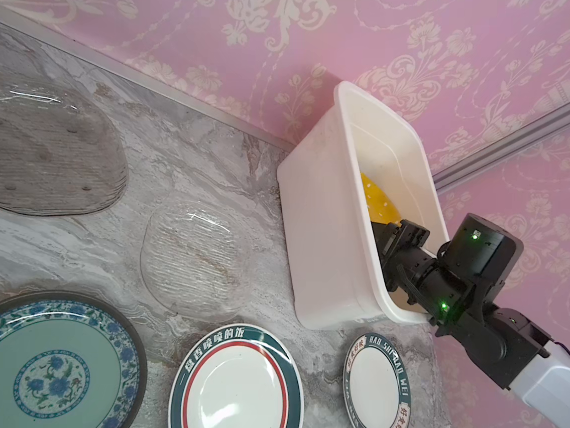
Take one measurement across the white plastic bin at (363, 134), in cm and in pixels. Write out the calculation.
Physical span ≈ 31.1 cm
Edge pixels: (346, 82), (377, 320)
Span in pixels = √((377 - 346)² + (320 - 82)²) = 240 px
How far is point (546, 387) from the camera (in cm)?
33.0
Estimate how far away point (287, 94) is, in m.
0.558
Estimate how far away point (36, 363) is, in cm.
29.5
